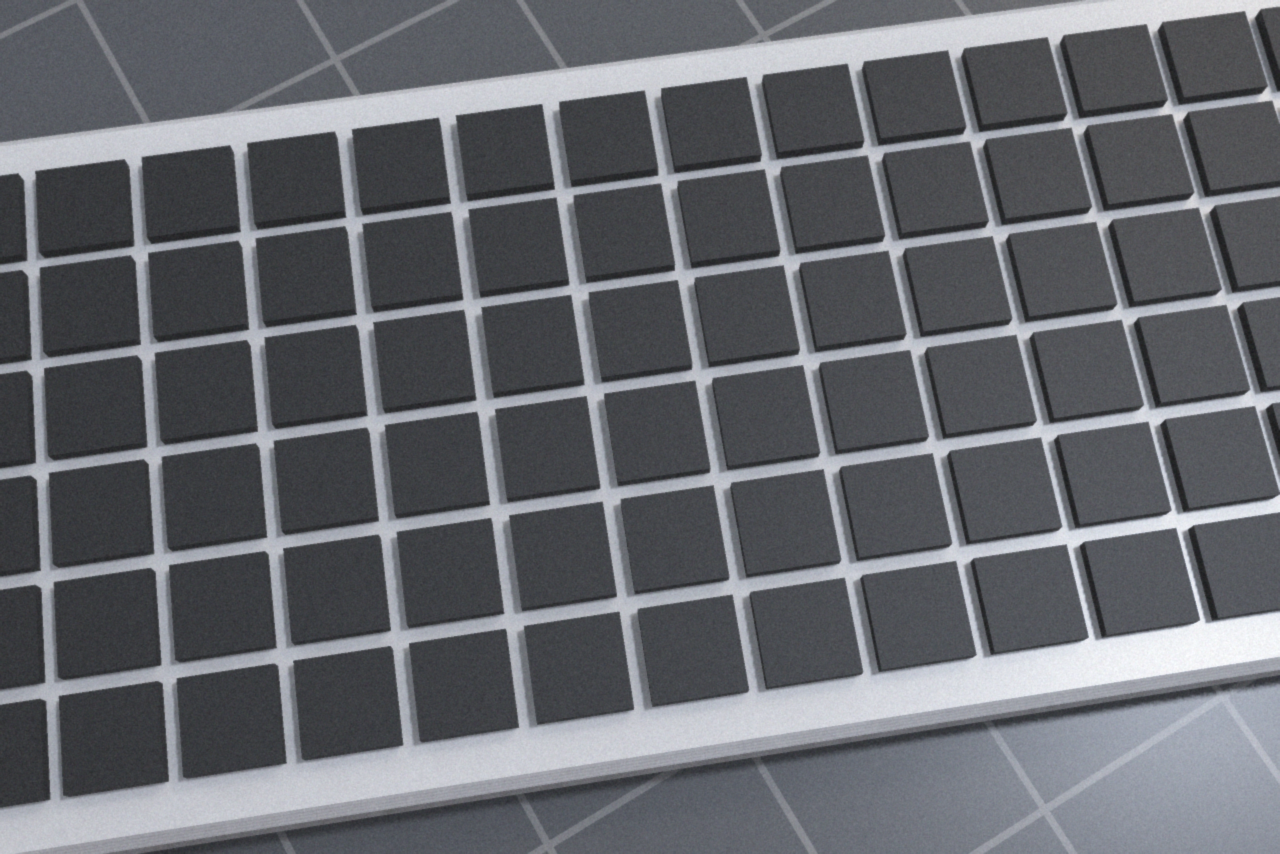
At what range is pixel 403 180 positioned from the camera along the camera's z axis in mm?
284

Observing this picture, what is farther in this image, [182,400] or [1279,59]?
[1279,59]

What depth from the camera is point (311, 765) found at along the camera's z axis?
0.256m

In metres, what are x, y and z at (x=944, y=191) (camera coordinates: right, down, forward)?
(0.055, -0.042, 0.285)

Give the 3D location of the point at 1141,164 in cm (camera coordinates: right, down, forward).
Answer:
(9.1, -4.8, 28.7)

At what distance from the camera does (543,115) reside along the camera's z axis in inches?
11.36

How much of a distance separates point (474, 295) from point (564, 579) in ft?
0.180

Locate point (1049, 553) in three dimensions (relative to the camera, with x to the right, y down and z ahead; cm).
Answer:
(6.9, 2.1, 26.5)

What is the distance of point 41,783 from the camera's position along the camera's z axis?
0.252 meters

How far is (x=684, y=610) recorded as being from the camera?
0.262 meters

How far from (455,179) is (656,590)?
0.084 m

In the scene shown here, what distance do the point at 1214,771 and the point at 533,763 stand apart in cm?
11.7

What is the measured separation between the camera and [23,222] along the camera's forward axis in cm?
28.3

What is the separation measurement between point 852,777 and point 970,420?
2.54 inches

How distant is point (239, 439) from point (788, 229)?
0.104m

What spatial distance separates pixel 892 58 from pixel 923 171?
0.077 feet

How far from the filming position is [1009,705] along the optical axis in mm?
262

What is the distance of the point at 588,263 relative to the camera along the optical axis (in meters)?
0.280

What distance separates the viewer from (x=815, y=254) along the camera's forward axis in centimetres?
28.4

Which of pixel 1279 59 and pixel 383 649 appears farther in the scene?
pixel 1279 59
